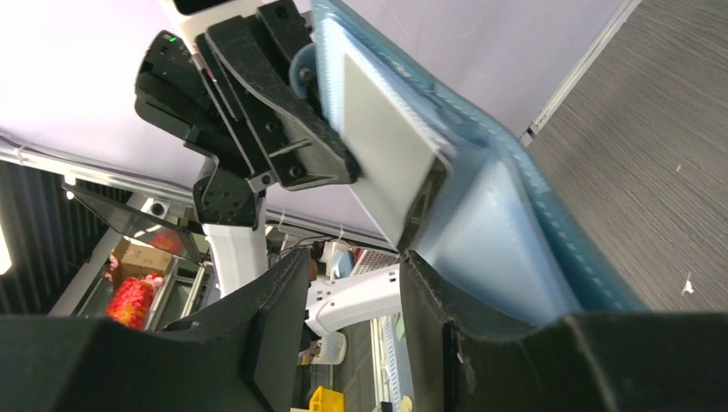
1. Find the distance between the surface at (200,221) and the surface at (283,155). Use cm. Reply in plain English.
The real-world distance between the surface at (200,221) and the surface at (283,155) is approximately 17.2 centimeters.
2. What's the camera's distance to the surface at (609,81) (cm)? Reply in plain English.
The picture puts the surface at (609,81) at a depth of 48.2 centimeters.
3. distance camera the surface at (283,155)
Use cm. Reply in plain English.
The surface at (283,155) is at a depth of 22.5 centimeters.
